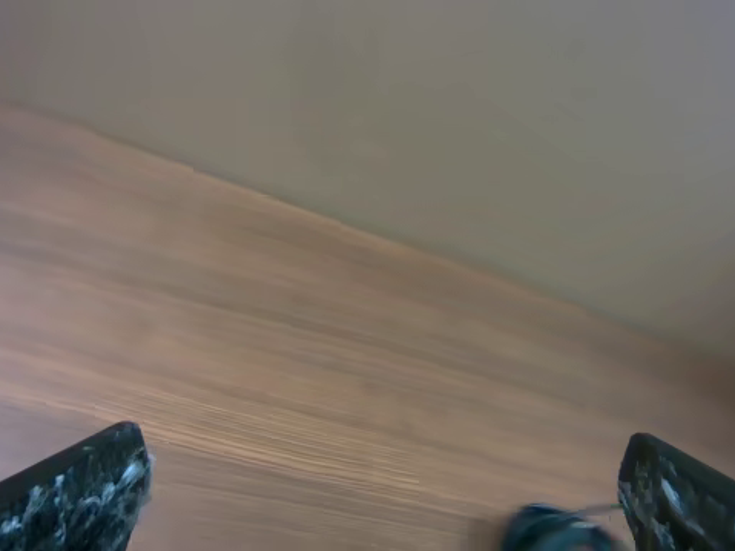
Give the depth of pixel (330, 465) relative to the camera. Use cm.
Roughly 31.3 cm
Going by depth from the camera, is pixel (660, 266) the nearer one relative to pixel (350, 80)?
No
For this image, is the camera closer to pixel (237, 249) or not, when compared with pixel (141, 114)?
Yes
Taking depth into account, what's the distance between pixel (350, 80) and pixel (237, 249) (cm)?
Roughly 23.4 cm
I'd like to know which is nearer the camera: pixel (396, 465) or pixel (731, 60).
Pixel (396, 465)
